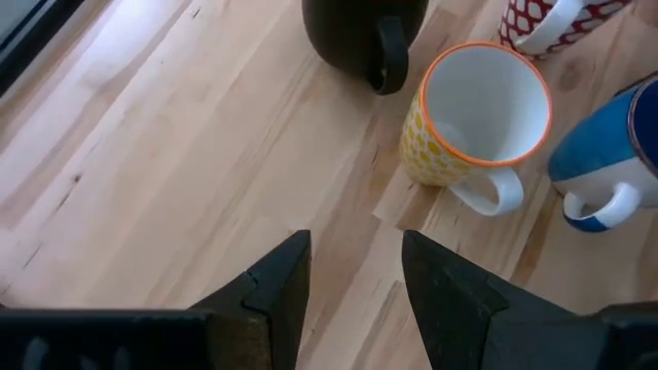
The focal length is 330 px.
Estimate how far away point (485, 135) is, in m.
0.278
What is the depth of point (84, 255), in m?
0.285
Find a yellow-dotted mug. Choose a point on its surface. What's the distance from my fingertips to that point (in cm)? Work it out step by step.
Where the fingertips would meet: at (362, 246), depth ≈ 11.0 cm
Yellow-dotted mug: at (473, 113), depth ≈ 27.6 cm
Forward = object depth - fingertip depth = 27.6 - 11.0 = 16.6 cm
Right of the fingertips ≈ 10.8 cm
Down from the fingertips ≈ -8.1 cm
Distance = sqrt(forward^2 + right^2 + down^2) = sqrt(16.6^2 + 10.8^2 + (-8.1)^2) = 21.4 cm
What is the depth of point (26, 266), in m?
0.282
